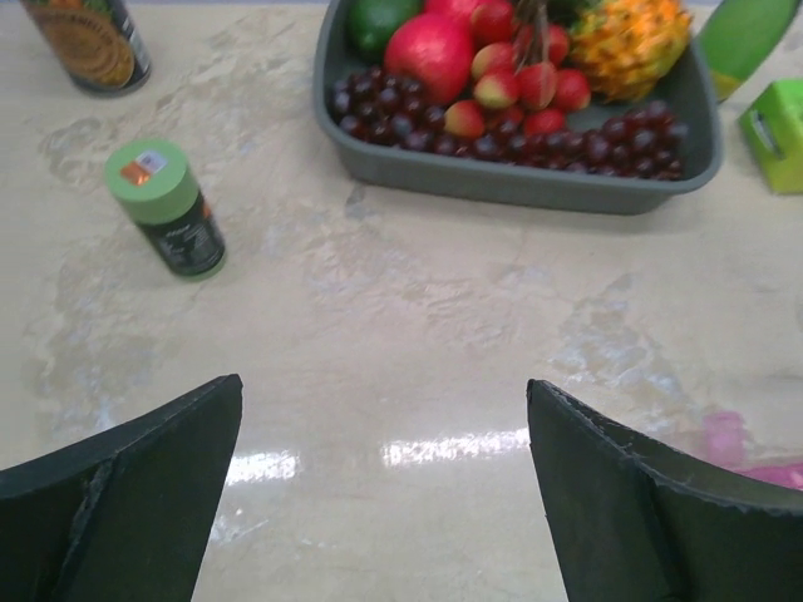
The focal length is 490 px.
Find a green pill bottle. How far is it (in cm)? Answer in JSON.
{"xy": [152, 182], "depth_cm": 29.6}
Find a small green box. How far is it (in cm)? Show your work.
Location: (771, 124)
Edges: (771, 84), (771, 188)
Apparent span = 188 - 84 = 104 px
Physical span ~ 10.0 cm
Distance = focal length * physical span / apparent span = 490 * 10.0 / 104 = 47.1 cm
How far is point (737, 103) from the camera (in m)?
0.525
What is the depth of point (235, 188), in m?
0.425
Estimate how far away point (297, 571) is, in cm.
30.9
